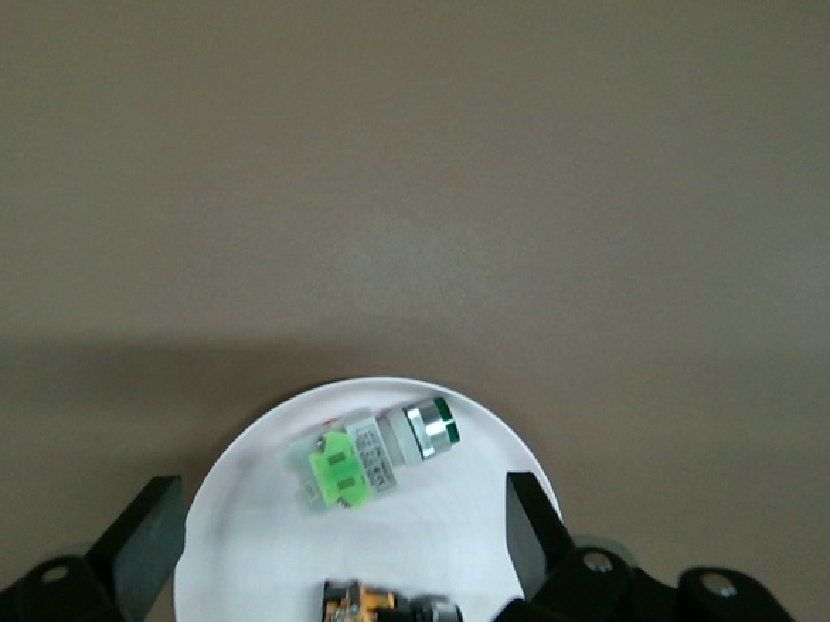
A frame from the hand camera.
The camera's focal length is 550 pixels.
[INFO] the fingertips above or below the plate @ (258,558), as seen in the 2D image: Above.
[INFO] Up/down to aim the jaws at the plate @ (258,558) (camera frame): Down.
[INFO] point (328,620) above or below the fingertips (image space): Below.
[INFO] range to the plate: 26.3 centimetres.
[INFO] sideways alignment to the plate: 4.7 centimetres left.
